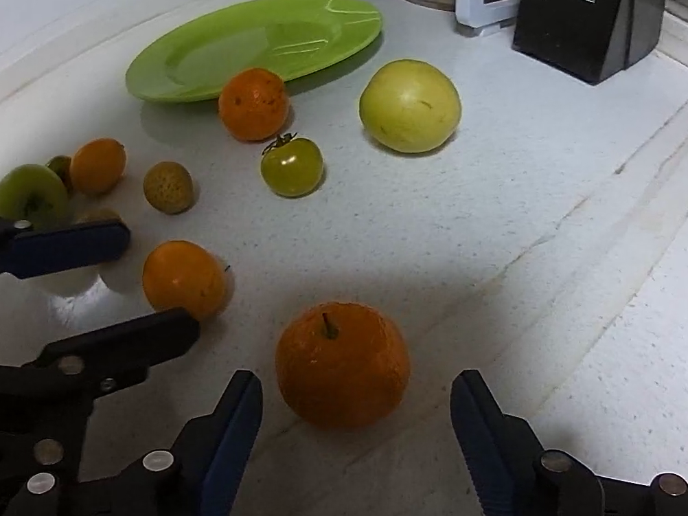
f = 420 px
(1) Which side of the small green tomato at column 290, row 165, right or left from the camera's view, can a gripper come in from sideways with no risk of bumping the black knife block at column 588, row 19?
Solution: Left
(2) If you covered the left half of this photo with your hand, would most of the black knife block at column 588, row 19 still be visible?
Solution: Yes
